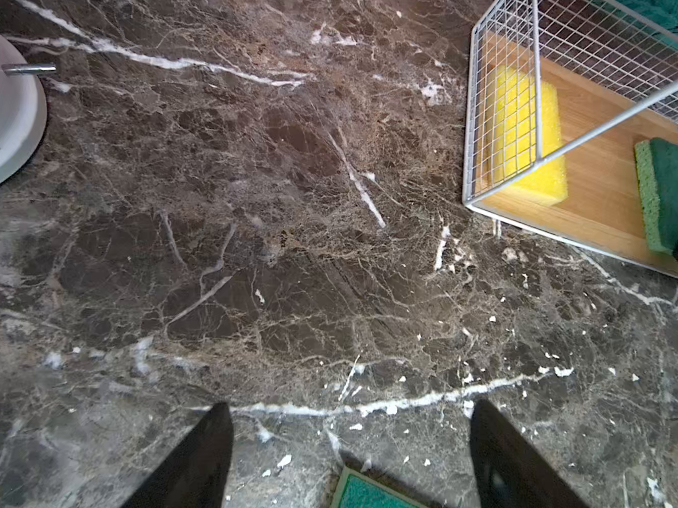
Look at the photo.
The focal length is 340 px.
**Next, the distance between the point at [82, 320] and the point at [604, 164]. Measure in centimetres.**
Straight line: 47.3 cm.

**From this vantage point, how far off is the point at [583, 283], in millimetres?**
Its depth is about 323 mm.

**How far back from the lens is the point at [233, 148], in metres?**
I'd estimate 0.250 m.

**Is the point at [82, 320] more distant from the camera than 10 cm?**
Yes.

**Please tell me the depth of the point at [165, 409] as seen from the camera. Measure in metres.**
Around 0.210 m.

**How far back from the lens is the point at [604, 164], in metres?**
0.348 m or so.

